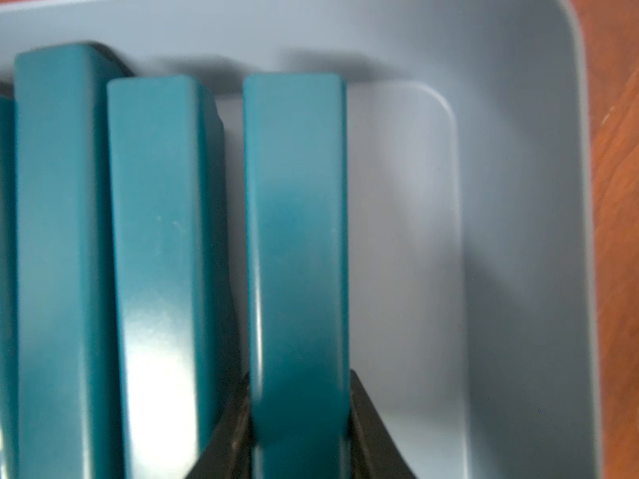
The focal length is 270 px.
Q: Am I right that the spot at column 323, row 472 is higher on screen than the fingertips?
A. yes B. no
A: B
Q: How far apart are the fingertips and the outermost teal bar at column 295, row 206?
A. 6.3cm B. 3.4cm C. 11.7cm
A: A
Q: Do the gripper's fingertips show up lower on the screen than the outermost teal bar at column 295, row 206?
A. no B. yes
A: B
